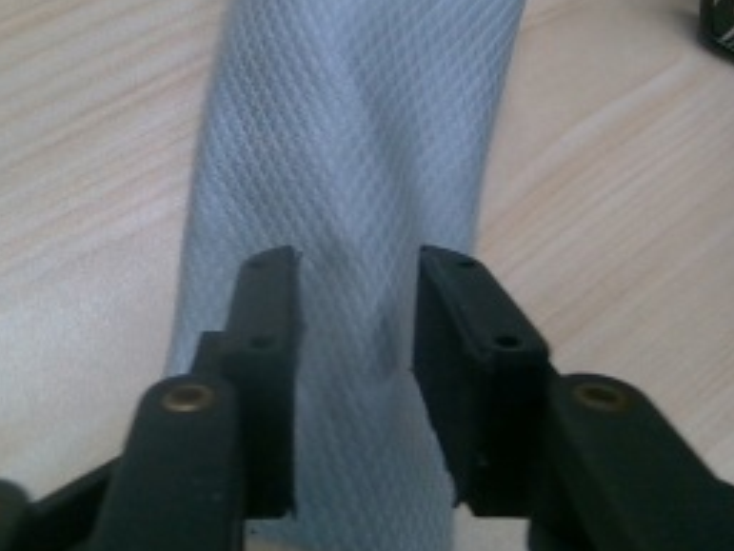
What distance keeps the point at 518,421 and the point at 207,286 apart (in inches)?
2.74

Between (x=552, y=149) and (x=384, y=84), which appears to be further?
(x=552, y=149)

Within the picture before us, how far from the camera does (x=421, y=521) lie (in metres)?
0.107

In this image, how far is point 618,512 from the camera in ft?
0.181

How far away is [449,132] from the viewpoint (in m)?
0.133

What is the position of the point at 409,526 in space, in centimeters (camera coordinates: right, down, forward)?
(0.7, 4.1, 10.4)

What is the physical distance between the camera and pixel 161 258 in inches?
5.35

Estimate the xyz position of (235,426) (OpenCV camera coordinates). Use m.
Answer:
(-0.013, 0.015, 0.062)

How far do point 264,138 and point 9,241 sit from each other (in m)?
0.062

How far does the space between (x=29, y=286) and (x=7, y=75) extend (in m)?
0.051

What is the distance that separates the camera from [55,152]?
0.134 meters

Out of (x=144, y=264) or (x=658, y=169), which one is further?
(x=658, y=169)

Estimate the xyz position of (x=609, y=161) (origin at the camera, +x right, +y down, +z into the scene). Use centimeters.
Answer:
(6.4, -3.1, 17.2)

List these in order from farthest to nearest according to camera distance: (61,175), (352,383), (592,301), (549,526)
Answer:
(592,301), (61,175), (352,383), (549,526)

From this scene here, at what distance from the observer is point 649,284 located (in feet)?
0.550

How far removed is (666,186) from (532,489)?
12.6 centimetres

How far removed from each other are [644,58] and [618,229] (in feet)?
0.172

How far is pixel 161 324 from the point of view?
0.437 feet

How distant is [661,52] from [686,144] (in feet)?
0.091

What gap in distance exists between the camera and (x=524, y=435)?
0.249 feet

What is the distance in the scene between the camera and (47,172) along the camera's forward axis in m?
0.132

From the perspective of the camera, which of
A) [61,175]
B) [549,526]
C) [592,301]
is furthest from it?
[592,301]
